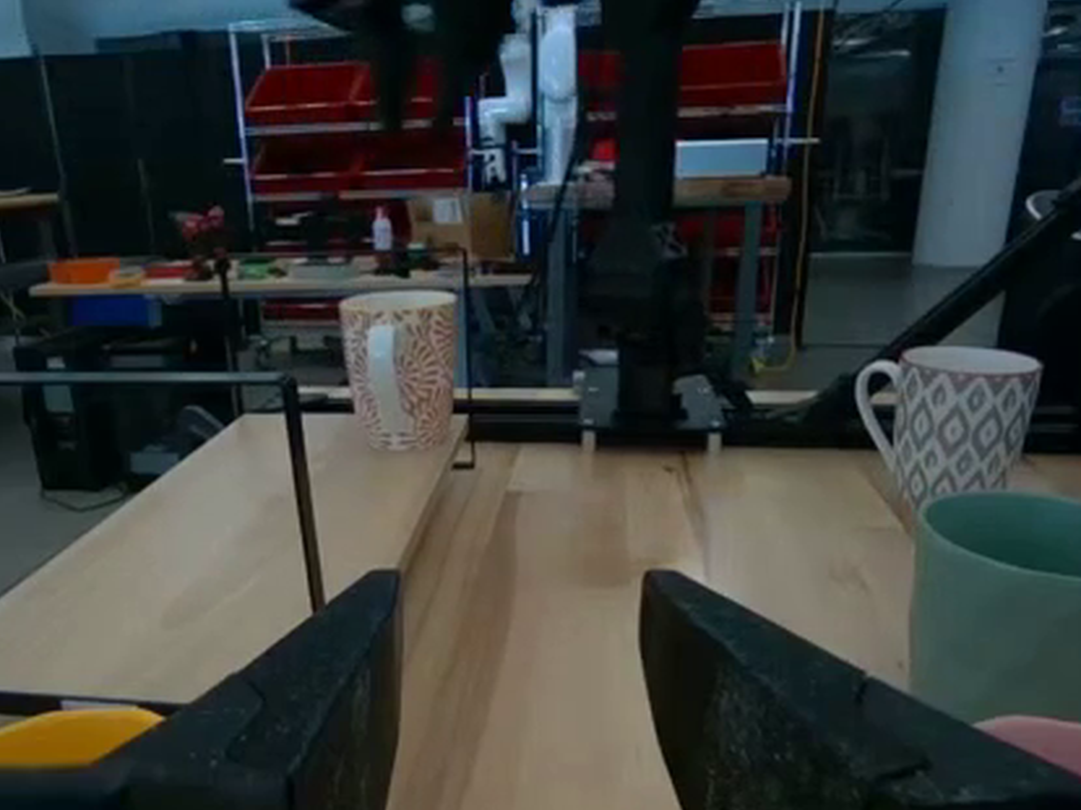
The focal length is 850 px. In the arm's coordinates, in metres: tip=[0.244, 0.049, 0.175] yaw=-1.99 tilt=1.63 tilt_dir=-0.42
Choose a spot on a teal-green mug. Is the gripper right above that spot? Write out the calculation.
Teal-green mug: at (1030, 660)
Where the gripper would land: below the picture
Error right in the picture ≈ 0.203 m
Error up in the picture ≈ 0.186 m
Picture right, in the arm's axes = (cos(yaw), sin(yaw)) = (cos(-1.99), sin(-1.99)) = (-0.407, -0.913)
Picture up, in the arm's axes = (-sin(yaw), cos(yaw)) = (0.913, -0.407)
Move = error right × picture right + error up × picture up = 0.203 × (-0.407, -0.913) + 0.186 × (0.913, -0.407) = (0.087, -0.261) m
Goal = tip + move = (0.244, 0.049) + (0.087, -0.261) = (0.331, -0.212) m
Length of the move = √(0.087² + (-0.261)²) = 0.275 m
Lined up (within 0.02 m)? 0.275 ≥ 0.02, so no
